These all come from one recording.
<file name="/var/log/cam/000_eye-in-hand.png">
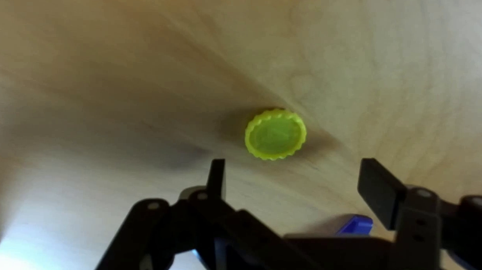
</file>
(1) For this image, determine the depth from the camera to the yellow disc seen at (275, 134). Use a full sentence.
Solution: The image puts the yellow disc seen at (275, 134) at a depth of 15.0 cm.
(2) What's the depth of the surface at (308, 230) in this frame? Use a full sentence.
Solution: In this image, the depth of the surface at (308, 230) is roughly 23.1 cm.
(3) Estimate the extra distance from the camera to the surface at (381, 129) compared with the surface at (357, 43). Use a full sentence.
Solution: Seen from the camera, the surface at (381, 129) lies further off than the surface at (357, 43) by about 3.6 cm.
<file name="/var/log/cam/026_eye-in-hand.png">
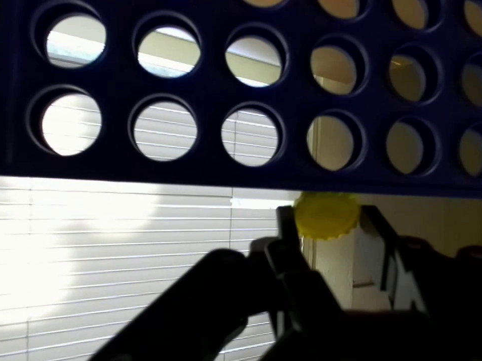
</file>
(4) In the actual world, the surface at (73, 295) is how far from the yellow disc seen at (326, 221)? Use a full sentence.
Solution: The surface at (73, 295) and the yellow disc seen at (326, 221) sit about 53.3 cm from each other.
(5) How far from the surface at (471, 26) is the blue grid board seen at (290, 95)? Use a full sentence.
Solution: A straight line from the blue grid board seen at (290, 95) to the surface at (471, 26) would be 10.0 cm long.
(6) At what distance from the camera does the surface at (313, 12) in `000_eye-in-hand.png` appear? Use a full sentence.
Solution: As far as I can tell, the surface at (313, 12) in `000_eye-in-hand.png` is 11.3 cm from the camera.
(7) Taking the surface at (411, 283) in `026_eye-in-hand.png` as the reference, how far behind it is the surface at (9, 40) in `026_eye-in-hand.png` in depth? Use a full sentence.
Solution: The surface at (9, 40) in `026_eye-in-hand.png` is farther from the camera than the surface at (411, 283) in `026_eye-in-hand.png` by 4.1 cm.
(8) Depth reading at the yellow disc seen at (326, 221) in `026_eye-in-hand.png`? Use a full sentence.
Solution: Along the camera's viewing axis, the yellow disc seen at (326, 221) in `026_eye-in-hand.png` is 16.0 cm out.
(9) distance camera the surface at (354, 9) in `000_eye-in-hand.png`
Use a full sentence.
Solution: Measured from the camera, the surface at (354, 9) in `000_eye-in-hand.png` is 11.3 cm away.
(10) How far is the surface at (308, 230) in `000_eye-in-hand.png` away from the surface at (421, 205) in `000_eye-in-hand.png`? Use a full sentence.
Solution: The segment joining the surface at (308, 230) in `000_eye-in-hand.png` and the surface at (421, 205) in `000_eye-in-hand.png` has a length of 13.3 cm.
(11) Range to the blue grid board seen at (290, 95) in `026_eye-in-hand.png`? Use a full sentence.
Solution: From where the picture was taken, the blue grid board seen at (290, 95) in `026_eye-in-hand.png` is about 15.4 cm away.
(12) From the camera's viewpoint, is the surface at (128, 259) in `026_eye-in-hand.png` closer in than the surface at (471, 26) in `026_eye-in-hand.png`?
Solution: No
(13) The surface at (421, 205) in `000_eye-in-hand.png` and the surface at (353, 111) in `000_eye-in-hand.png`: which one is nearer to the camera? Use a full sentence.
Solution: Of the surface at (421, 205) in `000_eye-in-hand.png` and the surface at (353, 111) in `000_eye-in-hand.png`, the shallower in depth is the surface at (421, 205) in `000_eye-in-hand.png`.
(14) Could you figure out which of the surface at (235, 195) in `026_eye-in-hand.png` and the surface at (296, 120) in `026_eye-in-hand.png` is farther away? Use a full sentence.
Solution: Given the surface at (235, 195) in `026_eye-in-hand.png` and the surface at (296, 120) in `026_eye-in-hand.png`, the farther one from the lens is the surface at (235, 195) in `026_eye-in-hand.png`.
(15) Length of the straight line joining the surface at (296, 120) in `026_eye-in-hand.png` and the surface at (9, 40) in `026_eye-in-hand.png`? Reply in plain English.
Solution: Straight-line distance, the surface at (296, 120) in `026_eye-in-hand.png` to the surface at (9, 40) in `026_eye-in-hand.png`: 11.2 cm.
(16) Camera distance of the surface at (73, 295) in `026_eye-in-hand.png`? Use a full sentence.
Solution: Seen from the camera, the surface at (73, 295) in `026_eye-in-hand.png` lies at a depth of 57.6 cm.
